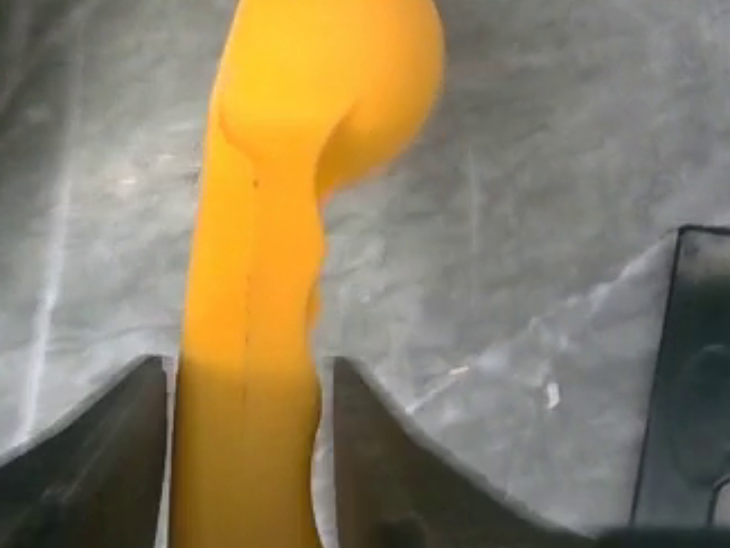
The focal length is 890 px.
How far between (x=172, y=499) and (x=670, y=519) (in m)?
0.179

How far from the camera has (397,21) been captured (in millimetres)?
183

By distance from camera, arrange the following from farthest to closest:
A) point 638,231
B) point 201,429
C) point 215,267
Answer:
point 638,231 → point 215,267 → point 201,429

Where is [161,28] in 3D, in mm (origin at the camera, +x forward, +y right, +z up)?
(260, -61, 73)

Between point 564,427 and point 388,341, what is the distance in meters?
0.056

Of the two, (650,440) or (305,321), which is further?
(650,440)

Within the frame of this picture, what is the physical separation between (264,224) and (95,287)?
132 millimetres

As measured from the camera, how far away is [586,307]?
0.260 meters

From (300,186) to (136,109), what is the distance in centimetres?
12.0

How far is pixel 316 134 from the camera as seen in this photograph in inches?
6.64

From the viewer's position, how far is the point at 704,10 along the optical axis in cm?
25.1

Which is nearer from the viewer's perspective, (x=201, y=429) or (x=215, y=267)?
(x=201, y=429)

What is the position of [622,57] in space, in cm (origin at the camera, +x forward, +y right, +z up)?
(25.3, 7.1, 6.0)

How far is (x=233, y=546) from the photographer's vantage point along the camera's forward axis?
0.117 m

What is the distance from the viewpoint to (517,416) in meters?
0.264

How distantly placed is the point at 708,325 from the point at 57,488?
0.205m

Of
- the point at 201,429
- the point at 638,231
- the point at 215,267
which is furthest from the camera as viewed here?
the point at 638,231

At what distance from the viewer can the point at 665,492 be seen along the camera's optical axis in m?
0.257

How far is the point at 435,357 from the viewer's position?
0.867 ft

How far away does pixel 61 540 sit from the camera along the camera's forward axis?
75 millimetres

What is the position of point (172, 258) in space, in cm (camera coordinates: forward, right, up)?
(26.6, -5.9, 0.5)
